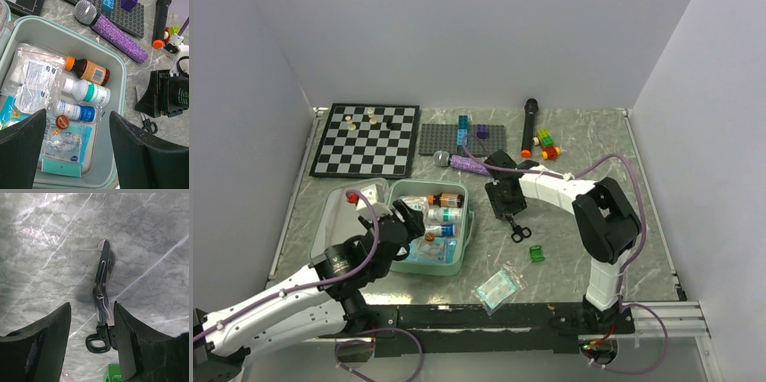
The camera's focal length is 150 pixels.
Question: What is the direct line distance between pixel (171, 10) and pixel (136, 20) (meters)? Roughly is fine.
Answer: 0.28 meters

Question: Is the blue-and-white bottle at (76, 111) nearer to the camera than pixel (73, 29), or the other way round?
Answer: the blue-and-white bottle at (76, 111)

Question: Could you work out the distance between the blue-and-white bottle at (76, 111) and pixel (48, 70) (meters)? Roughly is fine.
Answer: 0.09 meters

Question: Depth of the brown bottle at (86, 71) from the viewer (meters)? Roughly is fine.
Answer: 0.32 meters

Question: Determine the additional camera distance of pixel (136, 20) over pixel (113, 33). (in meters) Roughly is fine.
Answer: 0.09 meters

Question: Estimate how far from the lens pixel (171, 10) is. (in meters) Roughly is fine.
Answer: 0.67 meters

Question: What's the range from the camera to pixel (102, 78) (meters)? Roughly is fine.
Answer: 0.34 meters

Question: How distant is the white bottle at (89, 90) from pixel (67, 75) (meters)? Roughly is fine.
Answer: 0.06 meters

